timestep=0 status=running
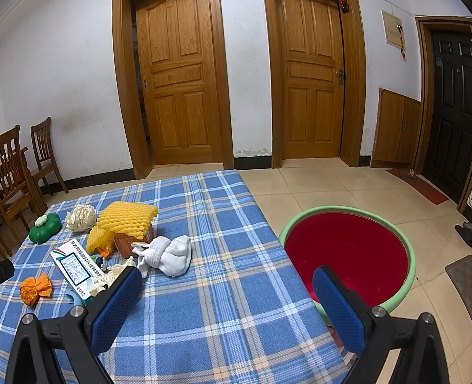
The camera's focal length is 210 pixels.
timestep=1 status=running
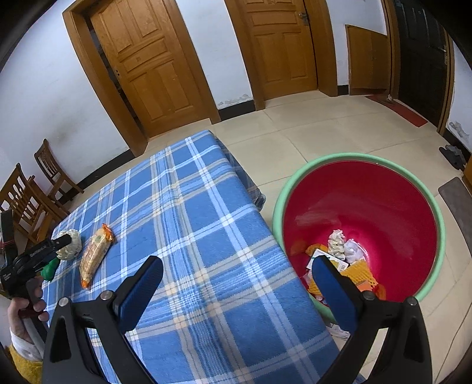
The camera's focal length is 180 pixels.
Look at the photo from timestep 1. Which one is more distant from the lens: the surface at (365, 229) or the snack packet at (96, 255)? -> For the surface at (365, 229) versus the snack packet at (96, 255), the deeper object is the surface at (365, 229).
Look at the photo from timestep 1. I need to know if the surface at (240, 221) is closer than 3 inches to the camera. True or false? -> False
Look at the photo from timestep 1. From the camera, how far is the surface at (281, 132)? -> From the lens, the surface at (281, 132) is about 49.7 inches away.
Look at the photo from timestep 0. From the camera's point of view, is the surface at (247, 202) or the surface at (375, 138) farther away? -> Given the surface at (375, 138) and the surface at (247, 202), the farther one from the lens is the surface at (375, 138).
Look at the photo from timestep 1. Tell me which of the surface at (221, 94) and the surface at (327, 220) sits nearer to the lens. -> Of the surface at (327, 220) and the surface at (221, 94), the one nearer the lens is the surface at (327, 220).
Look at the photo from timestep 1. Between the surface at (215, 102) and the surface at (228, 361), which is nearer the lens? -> Of the surface at (228, 361) and the surface at (215, 102), the lower depth value goes to the surface at (228, 361).
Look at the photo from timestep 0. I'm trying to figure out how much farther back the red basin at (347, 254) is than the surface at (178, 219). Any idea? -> The camera's distance to the red basin at (347, 254) is greater than its distance to the surface at (178, 219) by 2.4 inches.
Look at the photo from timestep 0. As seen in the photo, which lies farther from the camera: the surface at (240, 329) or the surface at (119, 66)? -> Of the surface at (240, 329) and the surface at (119, 66), the more remote from the camera is the surface at (119, 66).
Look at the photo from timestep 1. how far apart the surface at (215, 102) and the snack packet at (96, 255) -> The segment joining the surface at (215, 102) and the snack packet at (96, 255) has a length of 64.1 inches.
